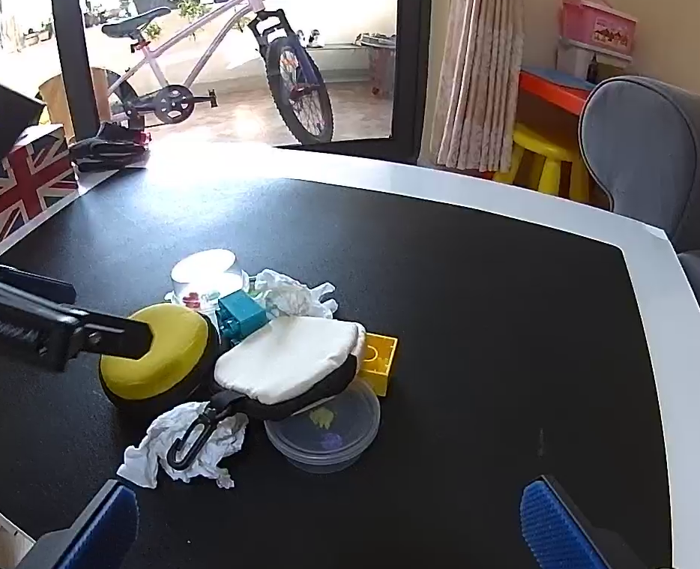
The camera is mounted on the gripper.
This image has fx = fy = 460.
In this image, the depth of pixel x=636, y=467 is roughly 22 centimeters.
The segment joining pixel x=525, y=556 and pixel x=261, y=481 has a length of 14 centimeters.
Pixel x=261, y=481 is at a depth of 22 centimeters.
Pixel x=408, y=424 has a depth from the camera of 25 centimeters.
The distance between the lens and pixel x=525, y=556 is 18 centimeters.
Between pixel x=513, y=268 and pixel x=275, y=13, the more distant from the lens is pixel x=275, y=13.
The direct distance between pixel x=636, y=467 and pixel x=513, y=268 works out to 20 centimeters.
